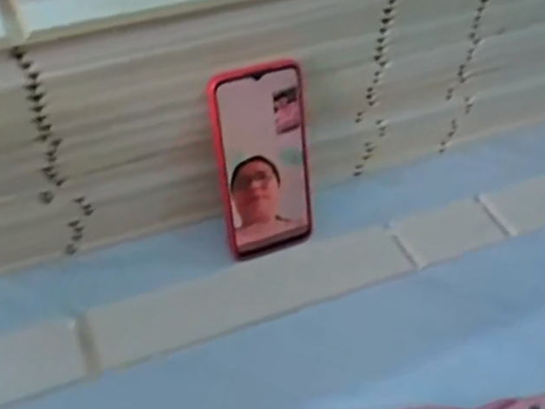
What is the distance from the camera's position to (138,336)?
1.668 feet

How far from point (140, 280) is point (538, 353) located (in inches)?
12.93

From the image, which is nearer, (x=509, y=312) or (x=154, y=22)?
(x=154, y=22)

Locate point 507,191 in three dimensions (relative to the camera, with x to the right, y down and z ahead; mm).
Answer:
(240, -14, 673)

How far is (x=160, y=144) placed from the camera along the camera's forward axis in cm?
52.4

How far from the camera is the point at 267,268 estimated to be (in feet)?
1.873

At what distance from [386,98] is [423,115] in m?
0.057

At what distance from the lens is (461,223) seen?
59.6 centimetres

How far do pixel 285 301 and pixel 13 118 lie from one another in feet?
0.839

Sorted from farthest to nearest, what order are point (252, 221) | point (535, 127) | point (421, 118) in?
1. point (535, 127)
2. point (421, 118)
3. point (252, 221)

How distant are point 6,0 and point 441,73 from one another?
0.373 m

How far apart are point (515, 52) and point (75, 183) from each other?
0.420m

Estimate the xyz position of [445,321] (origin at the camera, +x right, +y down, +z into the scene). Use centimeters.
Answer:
(14.1, 9.5, 53.9)

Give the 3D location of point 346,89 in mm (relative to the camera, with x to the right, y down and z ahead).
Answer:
(64, -99, 568)

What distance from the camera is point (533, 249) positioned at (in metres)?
0.573

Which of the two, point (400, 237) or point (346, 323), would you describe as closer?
point (346, 323)

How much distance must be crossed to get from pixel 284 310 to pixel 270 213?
0.083 metres

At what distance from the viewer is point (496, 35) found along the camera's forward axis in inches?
23.68

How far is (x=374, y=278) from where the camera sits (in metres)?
0.577

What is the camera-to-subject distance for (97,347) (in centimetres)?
49.7

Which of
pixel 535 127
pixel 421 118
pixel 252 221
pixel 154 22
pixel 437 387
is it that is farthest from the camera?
pixel 535 127

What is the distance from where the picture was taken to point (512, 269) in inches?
22.25

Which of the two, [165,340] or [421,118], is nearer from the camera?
[165,340]
